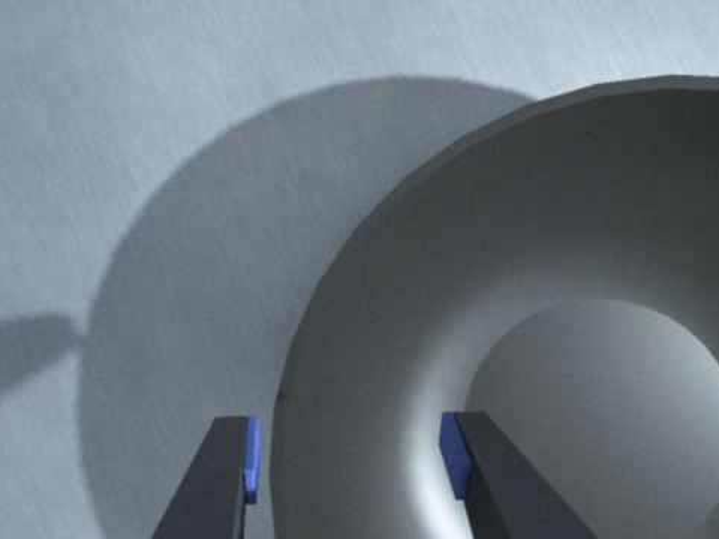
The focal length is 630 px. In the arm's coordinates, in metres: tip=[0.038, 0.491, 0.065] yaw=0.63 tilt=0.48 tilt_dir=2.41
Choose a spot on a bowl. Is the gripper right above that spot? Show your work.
Bowl: pixel (554, 322)
Going straight down, the gripper lands at: (353, 375)
Gap right in the picture: about 0.060 m
Gap up in the picture: about 0.012 m
Picture right, in the arm's axes = (cos(yaw), sin(yaw)) = (cos(0.63), sin(0.63)) = (0.808, 0.589)
Picture up, in the arm's axes = (-sin(yaw), cos(yaw)) = (-0.589, 0.808)
Move = gap right * picture right + gap up * picture up = 0.060 * (0.808, 0.589) + 0.012 * (-0.589, 0.808) = (0.041, 0.045) m
Target = tip + move = (0.038, 0.491) + (0.041, 0.045) = (0.079, 0.536) m
Length of the move = sqrt(0.041^2 + 0.045^2) = 0.061 m
Lined up (within 0.02 m)? 0.061 >= 0.02, so no
